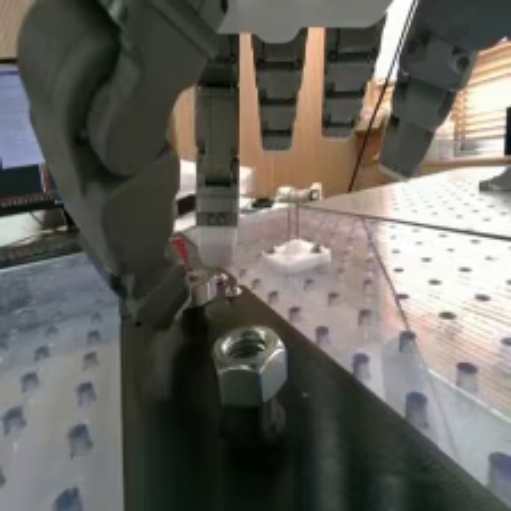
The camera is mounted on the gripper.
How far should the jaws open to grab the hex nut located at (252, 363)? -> 1.8 centimetres.
